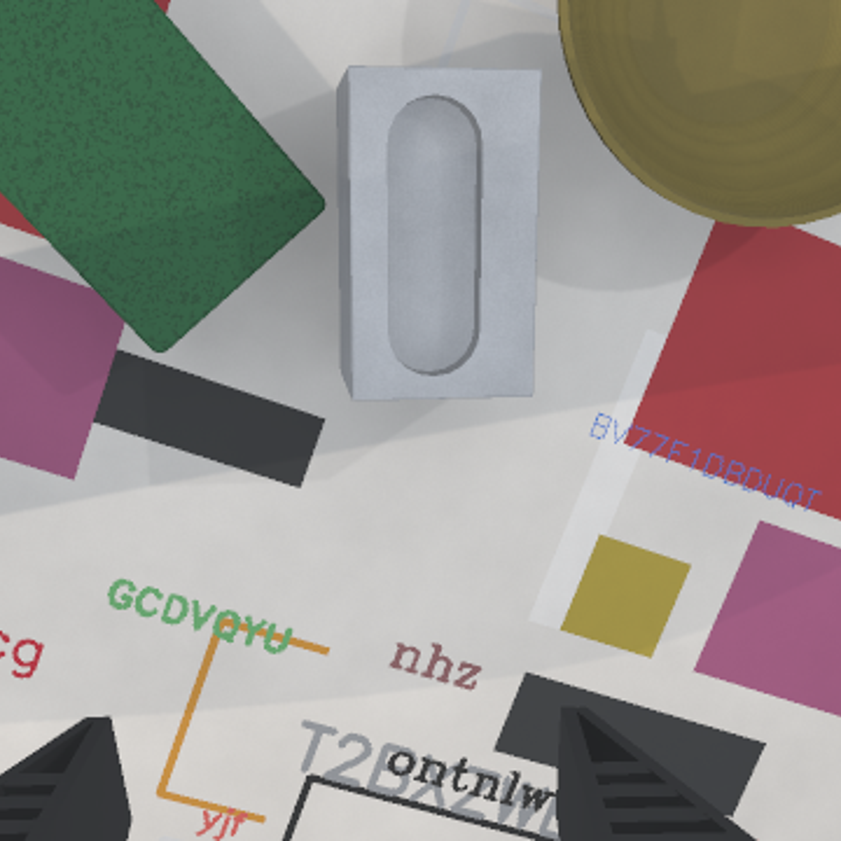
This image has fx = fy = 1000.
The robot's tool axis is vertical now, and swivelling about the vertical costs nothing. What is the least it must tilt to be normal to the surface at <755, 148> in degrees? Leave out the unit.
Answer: 37
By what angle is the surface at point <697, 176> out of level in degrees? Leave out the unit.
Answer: 46
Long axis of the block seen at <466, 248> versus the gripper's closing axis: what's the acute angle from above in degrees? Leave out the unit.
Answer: 88
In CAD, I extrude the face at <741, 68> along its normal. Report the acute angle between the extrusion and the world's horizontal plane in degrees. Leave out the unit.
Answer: 90
